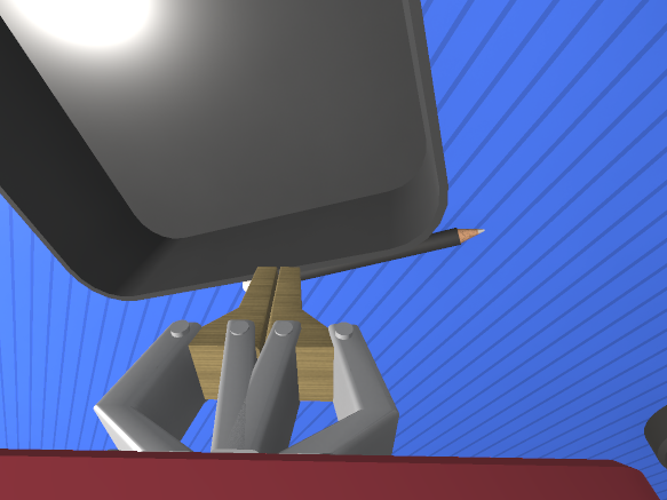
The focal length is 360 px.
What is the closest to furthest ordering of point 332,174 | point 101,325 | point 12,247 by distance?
point 332,174, point 12,247, point 101,325

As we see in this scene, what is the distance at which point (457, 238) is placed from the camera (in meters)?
0.195

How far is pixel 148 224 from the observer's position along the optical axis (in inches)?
8.78

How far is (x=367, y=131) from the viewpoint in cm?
17.5

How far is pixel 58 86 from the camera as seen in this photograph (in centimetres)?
18.1

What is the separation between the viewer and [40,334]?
308 millimetres

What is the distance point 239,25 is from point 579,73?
0.479 feet

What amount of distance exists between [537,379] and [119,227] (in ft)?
0.969

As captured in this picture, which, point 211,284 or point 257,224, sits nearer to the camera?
point 211,284

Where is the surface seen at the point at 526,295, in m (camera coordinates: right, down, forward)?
(0.118, 0.028, 0.222)

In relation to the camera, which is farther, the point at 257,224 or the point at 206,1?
the point at 257,224

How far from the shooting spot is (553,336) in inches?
9.37

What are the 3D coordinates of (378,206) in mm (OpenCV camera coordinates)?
(22, -22, 180)

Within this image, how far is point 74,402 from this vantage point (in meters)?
0.367

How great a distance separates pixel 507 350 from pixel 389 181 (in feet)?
0.498

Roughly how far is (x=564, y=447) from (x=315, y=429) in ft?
0.700

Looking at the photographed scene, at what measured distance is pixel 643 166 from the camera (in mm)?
172
